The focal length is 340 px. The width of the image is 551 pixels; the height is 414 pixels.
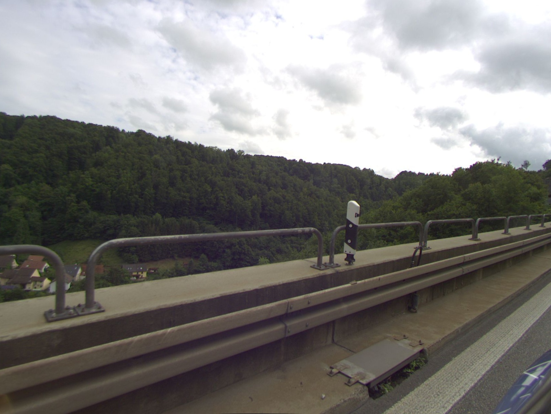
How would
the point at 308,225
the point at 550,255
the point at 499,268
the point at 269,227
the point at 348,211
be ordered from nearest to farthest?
the point at 269,227
the point at 308,225
the point at 348,211
the point at 499,268
the point at 550,255

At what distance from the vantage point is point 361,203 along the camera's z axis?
3.72 meters

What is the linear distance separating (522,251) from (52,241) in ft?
30.6

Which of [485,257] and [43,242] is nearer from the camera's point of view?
[43,242]

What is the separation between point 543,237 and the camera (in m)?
9.88

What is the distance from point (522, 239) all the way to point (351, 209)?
6.46 meters

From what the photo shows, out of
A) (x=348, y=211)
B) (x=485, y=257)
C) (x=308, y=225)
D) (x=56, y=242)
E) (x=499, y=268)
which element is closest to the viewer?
(x=56, y=242)

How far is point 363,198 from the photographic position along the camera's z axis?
3630 mm

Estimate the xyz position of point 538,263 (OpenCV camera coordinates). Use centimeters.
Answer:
(643, 132, 868)

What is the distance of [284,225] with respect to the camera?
301 centimetres

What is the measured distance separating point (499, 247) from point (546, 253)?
505 cm

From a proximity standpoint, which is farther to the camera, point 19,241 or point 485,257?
point 485,257

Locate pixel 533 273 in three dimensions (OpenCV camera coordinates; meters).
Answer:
(5.33, 1.32, 7.33)

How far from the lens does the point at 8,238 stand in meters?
1.65

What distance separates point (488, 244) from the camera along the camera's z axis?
271 inches

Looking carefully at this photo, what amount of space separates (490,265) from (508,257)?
597 millimetres

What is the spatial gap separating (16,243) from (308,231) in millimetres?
2381

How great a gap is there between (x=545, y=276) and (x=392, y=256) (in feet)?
253

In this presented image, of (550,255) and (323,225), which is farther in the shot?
(550,255)

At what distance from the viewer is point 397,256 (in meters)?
81.5

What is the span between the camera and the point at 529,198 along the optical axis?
3248 inches

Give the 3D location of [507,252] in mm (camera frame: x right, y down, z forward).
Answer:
(4808, 894, 7329)

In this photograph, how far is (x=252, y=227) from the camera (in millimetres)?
2738
